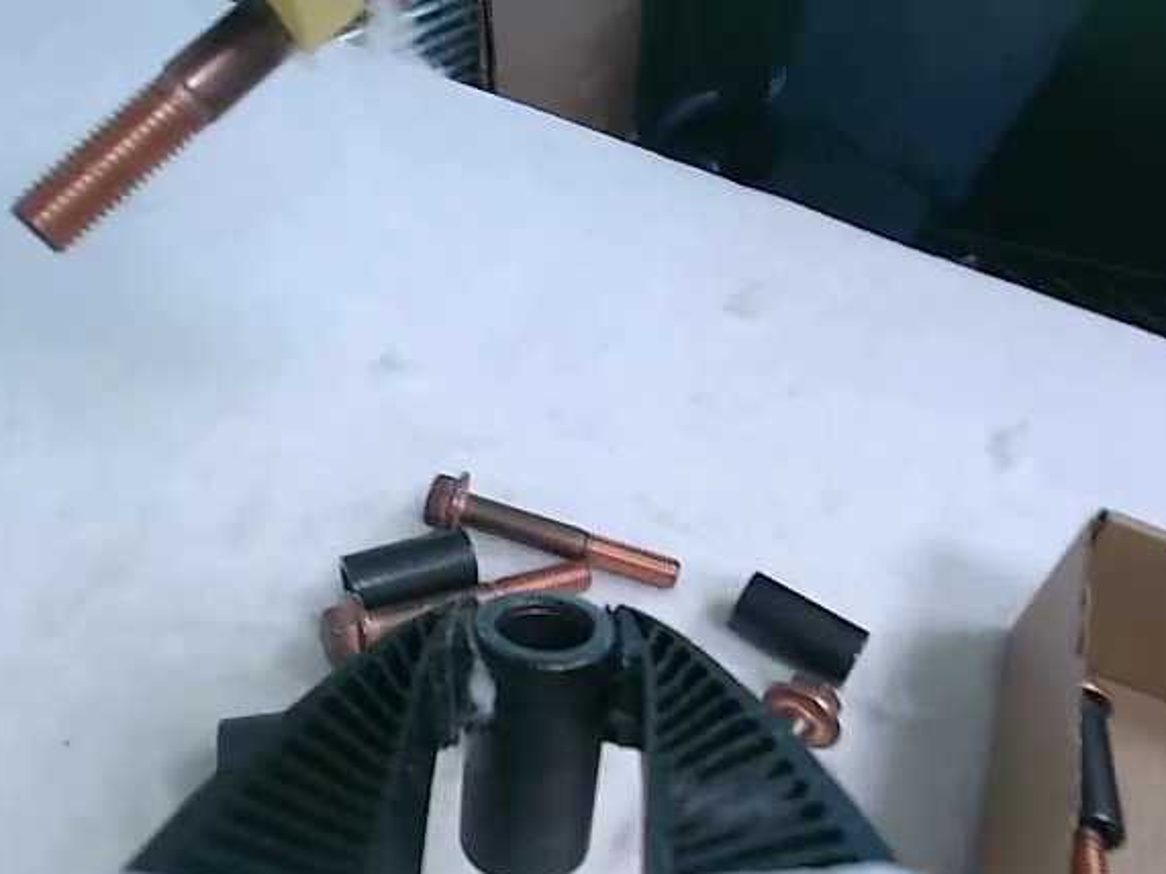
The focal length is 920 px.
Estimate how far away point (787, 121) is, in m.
0.564
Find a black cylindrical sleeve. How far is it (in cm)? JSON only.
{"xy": [538, 746], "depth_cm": 12.2}
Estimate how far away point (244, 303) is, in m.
0.347
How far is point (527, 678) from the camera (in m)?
0.117
